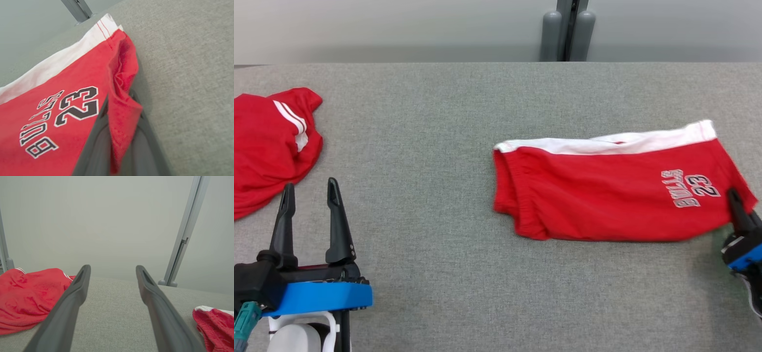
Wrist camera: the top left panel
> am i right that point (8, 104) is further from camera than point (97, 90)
Yep.
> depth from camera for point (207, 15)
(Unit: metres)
0.147m.
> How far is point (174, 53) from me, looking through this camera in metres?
0.138m.
